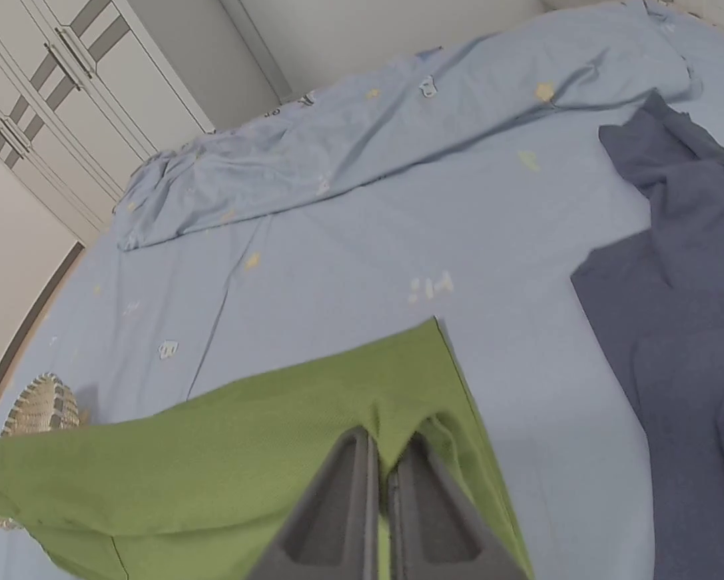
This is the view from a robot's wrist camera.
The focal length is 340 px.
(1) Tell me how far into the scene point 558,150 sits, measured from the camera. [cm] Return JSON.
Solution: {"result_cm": 40.0}
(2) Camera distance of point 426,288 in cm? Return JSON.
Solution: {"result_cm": 36.7}
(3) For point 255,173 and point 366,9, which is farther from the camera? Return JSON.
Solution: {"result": "point 366,9"}
